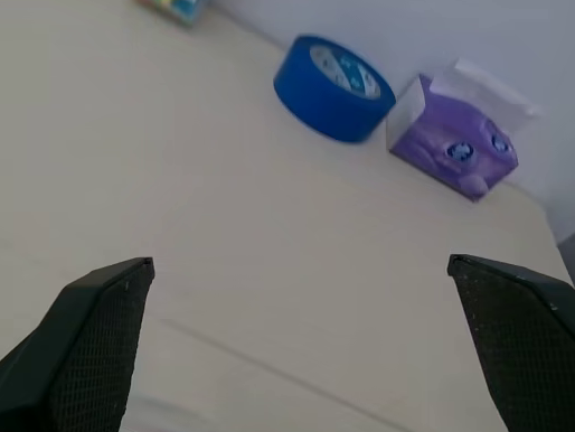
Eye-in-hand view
Between the spot at (544, 405) and the spot at (246, 86), the greater distance from the camera belongs to the spot at (246, 86).
Between the spot at (487, 161) and the spot at (86, 359), the greater distance from the camera belongs to the spot at (487, 161).
Between the spot at (550, 339) and the spot at (477, 276), the greater distance from the camera belongs to the spot at (477, 276).
The range from the camera to the spot at (125, 390) is 3.2 inches.
The distance from the spot at (246, 86) to the spot at (550, 339) is 14.9 inches.
